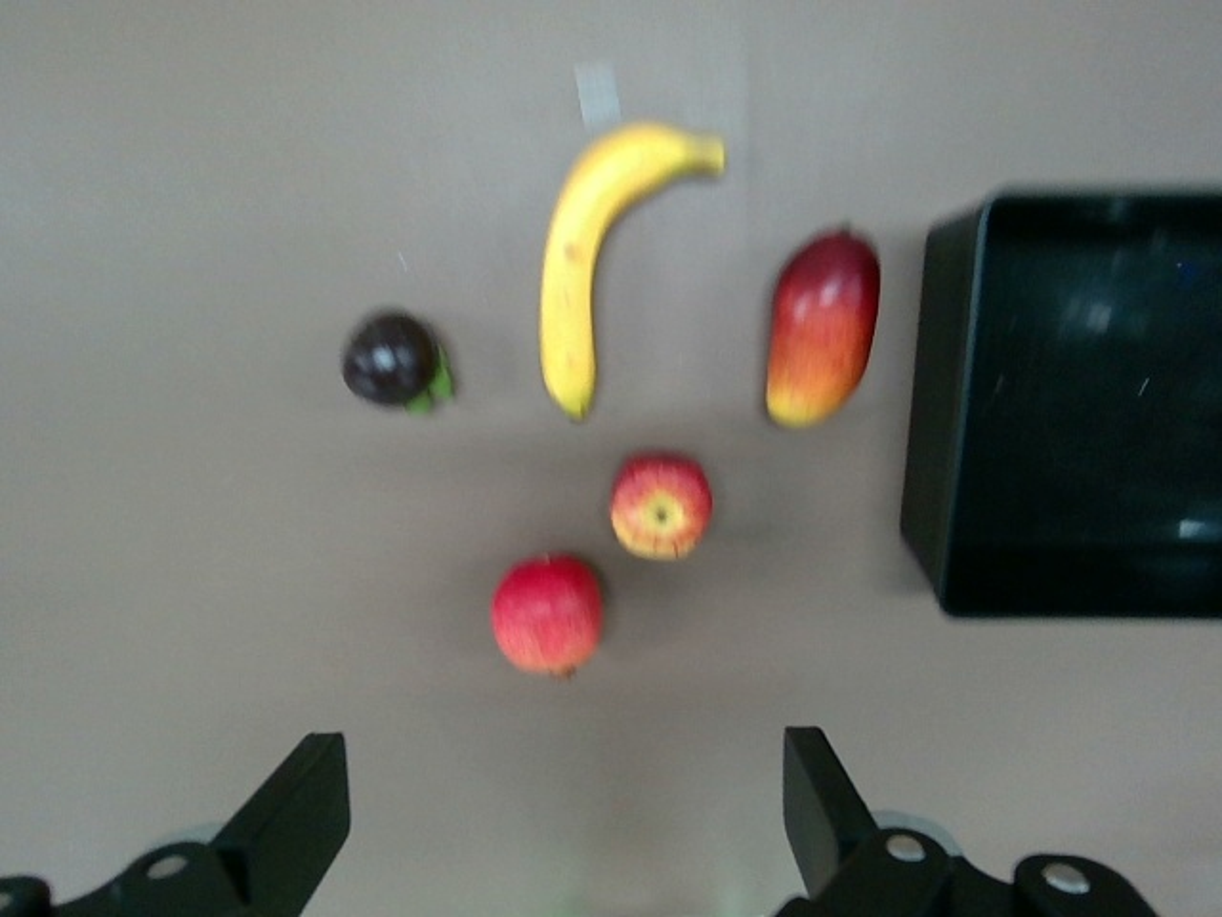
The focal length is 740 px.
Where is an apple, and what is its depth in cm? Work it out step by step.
Location: (659, 495)
Edge pixels: (661, 453), (661, 558)
Size in pixels = 558 - 453 = 105 px
Physical size ≈ 6.6 cm
Distance = focal length · physical size / size in pixels = 740 · 6.6 / 105 = 46.5 cm
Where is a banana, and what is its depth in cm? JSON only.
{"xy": [634, 161], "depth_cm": 43.6}
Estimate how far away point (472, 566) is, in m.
0.541
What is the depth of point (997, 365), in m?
0.490
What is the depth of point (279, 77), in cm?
45.7
